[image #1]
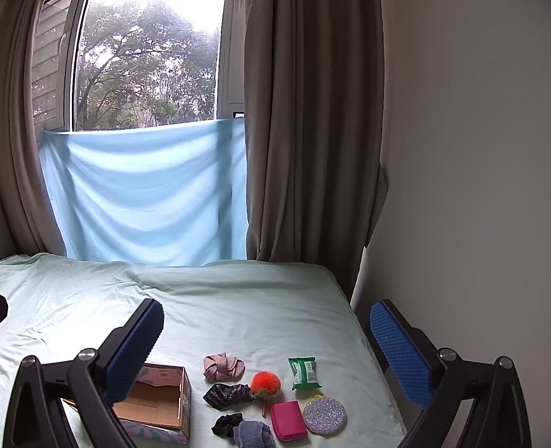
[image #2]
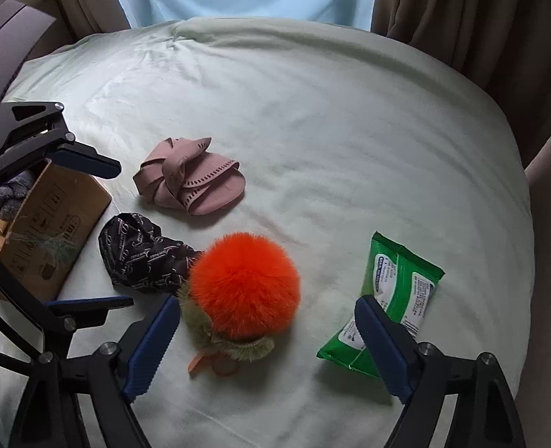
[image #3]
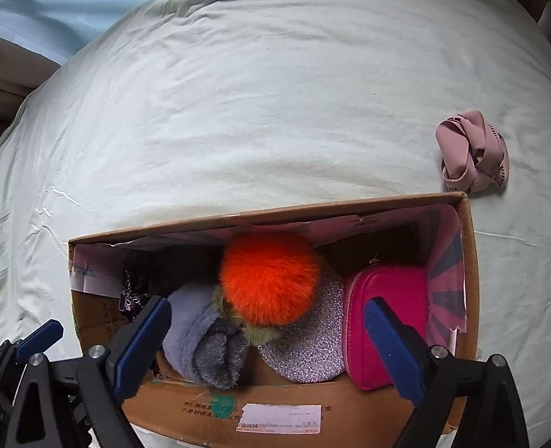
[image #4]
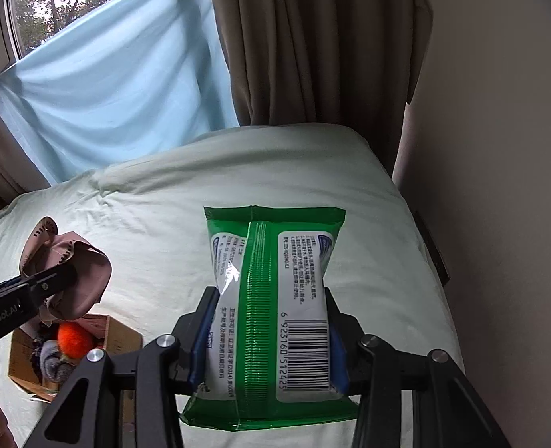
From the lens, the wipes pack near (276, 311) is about 0.09 m away.
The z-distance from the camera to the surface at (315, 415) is 0.07 m.
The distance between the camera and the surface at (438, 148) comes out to 0.51 m.
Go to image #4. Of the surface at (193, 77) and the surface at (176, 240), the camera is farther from the surface at (193, 77).
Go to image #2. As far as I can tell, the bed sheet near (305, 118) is 0.28 m from the camera.
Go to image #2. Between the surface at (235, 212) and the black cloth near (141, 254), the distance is 0.09 m.
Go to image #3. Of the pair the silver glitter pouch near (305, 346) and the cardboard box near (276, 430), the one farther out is the silver glitter pouch.
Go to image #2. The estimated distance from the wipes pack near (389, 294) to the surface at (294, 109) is 0.24 m.
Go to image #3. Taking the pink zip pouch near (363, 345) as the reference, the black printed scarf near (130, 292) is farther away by 0.05 m.
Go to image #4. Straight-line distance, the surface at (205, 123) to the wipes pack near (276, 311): 0.93 m.
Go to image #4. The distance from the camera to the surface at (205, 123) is 0.87 m.
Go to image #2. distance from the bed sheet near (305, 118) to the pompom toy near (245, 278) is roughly 0.22 m
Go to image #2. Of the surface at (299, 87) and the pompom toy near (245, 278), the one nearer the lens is the pompom toy near (245, 278).
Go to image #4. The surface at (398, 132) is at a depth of 0.66 m.
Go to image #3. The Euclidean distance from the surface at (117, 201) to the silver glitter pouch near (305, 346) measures 0.28 m.
